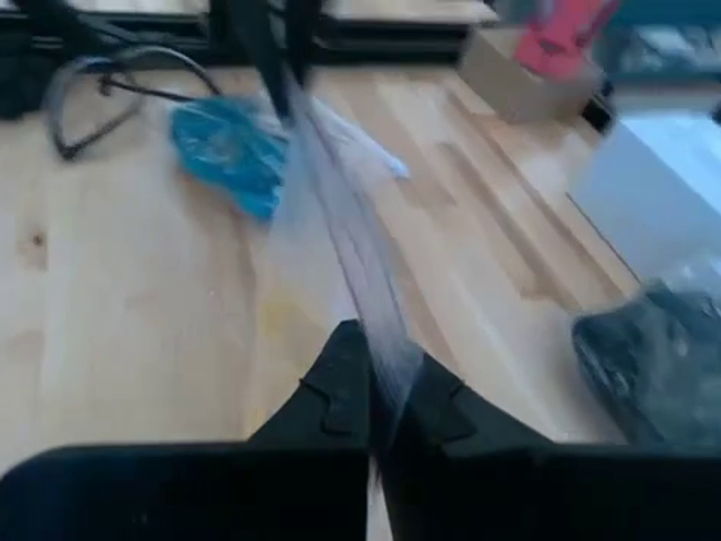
1. Does the gap between the lens and the bag at (230, 143) exceed 30 inches? Answer yes or no.
No
2. I'd like the distance from the camera to point (627, 341).
11.5 inches
3. Point (177, 432) from the bag at (230, 143), distance?
7.6 inches
4. Which is closer to the camera if you compare point (410, 432) and point (271, 161)?
Point (410, 432)
5. How far into the scene is point (177, 432), counting from the camera?
9.6 inches
6. Tell me the distance between the camera and point (83, 131).
14.4 inches
7. How far does point (476, 277) lie from the point of view of this shot?
14.3 inches
8. camera to point (637, 26) distance pls
51.7 inches
